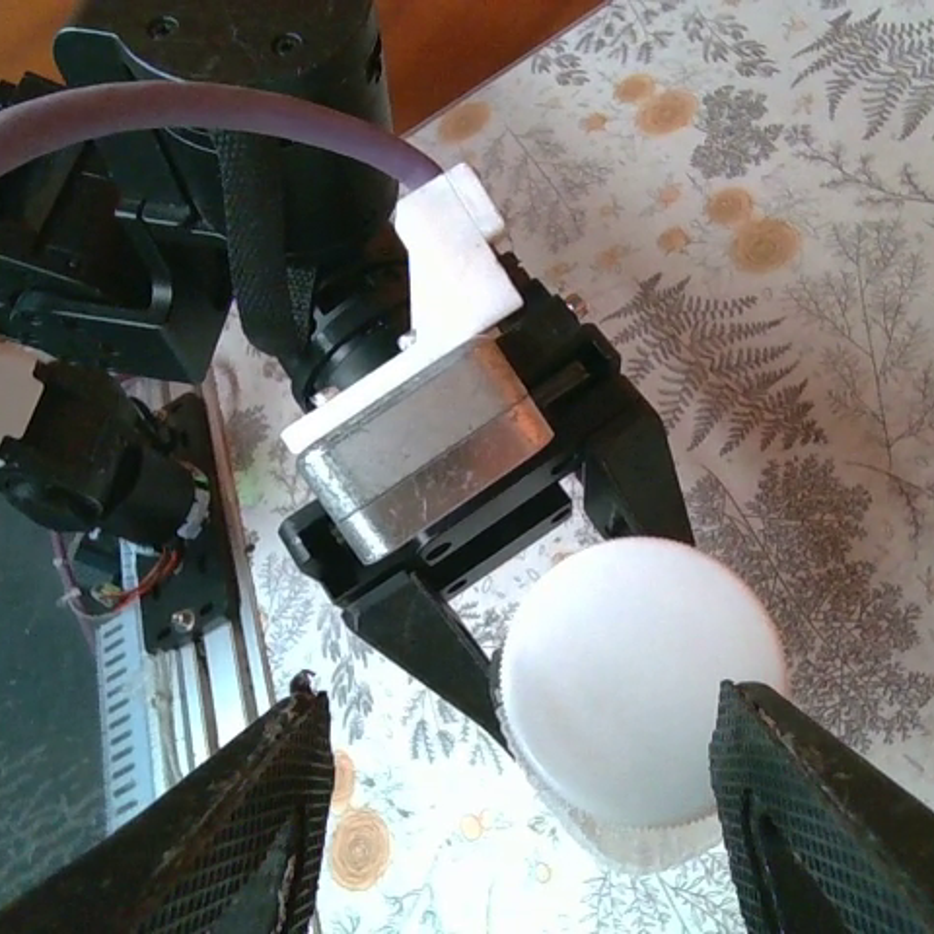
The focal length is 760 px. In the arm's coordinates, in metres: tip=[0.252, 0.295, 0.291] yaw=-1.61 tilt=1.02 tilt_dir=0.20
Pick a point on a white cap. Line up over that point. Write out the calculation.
White cap: pixel (639, 672)
Going straight down, the gripper lands at: (537, 735)
Gap right in the picture: about 0.014 m
Gap up in the picture: about 0.008 m
Picture right, in the arm's axes = (cos(yaw), sin(yaw)) = (cos(-1.61), sin(-1.61)) = (-0.039, -0.999)
Picture up, in the arm's axes = (-sin(yaw), cos(yaw)) = (0.999, -0.039)
Move = gap right * picture right + gap up * picture up = 0.014 * (-0.039, -0.999) + 0.008 * (0.999, -0.039) = (0.007, -0.014) m
Target = tip + move = (0.252, 0.295) + (0.007, -0.014) = (0.259, 0.281) m
Length of the move = sqrt(0.007^2 + (-0.014)^2) = 0.016 m
Lined up before the move (within 0.02 m)? 0.016 < 0.02, so yes
